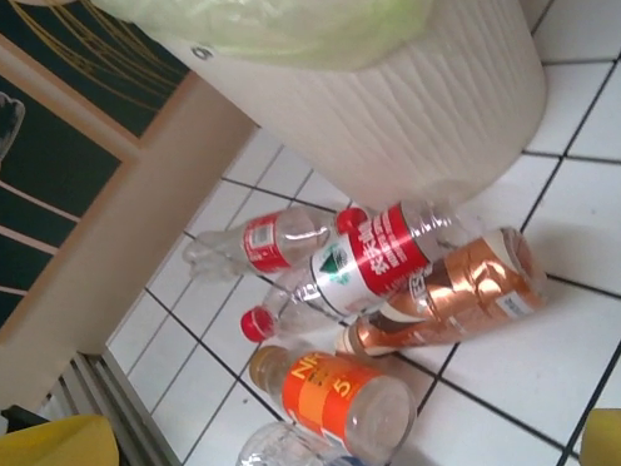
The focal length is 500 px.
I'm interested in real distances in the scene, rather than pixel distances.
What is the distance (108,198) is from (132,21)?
491 mm

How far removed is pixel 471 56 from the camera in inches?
13.83

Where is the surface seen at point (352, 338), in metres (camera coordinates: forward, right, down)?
(0.379, 0.033, 0.082)

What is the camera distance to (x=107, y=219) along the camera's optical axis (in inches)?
30.13

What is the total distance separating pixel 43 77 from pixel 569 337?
0.70 metres

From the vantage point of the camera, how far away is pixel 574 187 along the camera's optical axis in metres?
0.36

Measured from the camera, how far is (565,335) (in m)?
0.31

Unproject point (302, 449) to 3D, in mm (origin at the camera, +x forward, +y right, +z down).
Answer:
(325, -5, 145)

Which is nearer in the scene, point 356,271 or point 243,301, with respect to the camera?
point 356,271

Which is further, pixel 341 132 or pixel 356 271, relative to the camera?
pixel 356 271

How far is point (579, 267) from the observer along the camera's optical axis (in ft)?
1.07

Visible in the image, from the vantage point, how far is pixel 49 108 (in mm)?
698

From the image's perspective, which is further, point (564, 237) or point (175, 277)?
point (175, 277)

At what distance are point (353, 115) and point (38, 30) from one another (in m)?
0.54

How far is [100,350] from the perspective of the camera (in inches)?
31.25

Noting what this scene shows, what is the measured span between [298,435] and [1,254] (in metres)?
0.56

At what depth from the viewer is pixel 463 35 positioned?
0.34 m

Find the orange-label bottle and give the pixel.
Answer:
(334,401)
